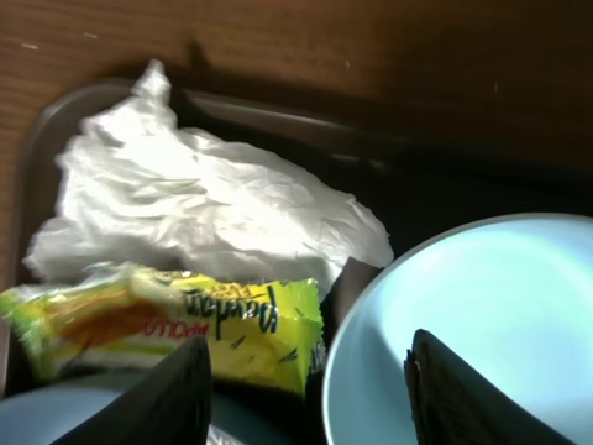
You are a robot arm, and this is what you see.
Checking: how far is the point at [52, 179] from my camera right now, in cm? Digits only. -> 18.2
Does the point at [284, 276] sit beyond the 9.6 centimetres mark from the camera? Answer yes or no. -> yes
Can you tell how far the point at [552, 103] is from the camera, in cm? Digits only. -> 15.1
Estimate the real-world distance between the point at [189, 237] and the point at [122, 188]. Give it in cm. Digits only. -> 3.4
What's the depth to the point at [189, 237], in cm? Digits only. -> 15.6
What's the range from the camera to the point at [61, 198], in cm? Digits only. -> 17.8
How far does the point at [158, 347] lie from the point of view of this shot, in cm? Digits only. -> 17.2
